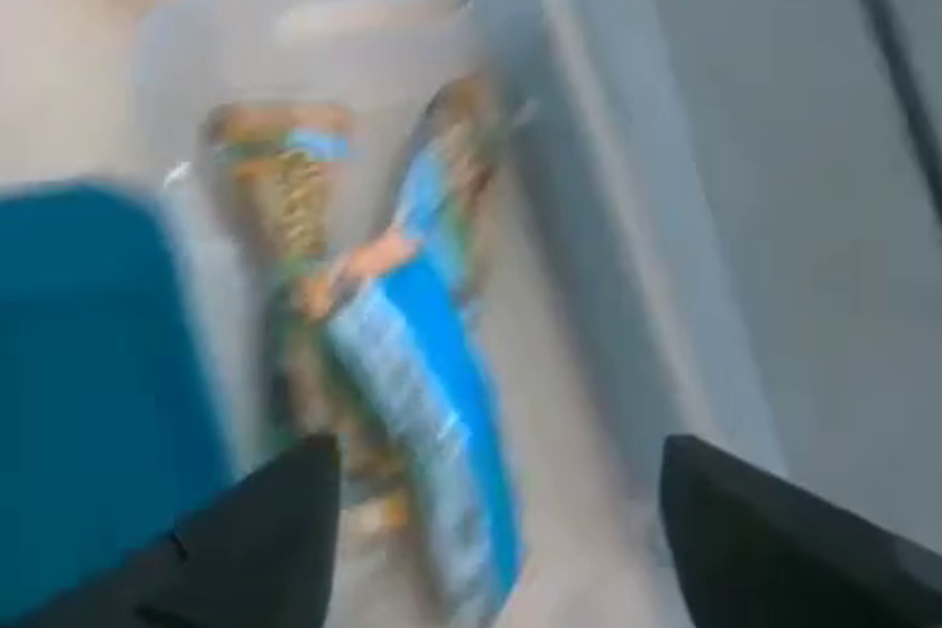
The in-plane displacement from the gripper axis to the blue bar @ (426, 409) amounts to 1.0cm left and 4.5cm down.
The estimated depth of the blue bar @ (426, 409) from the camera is 22.4cm.
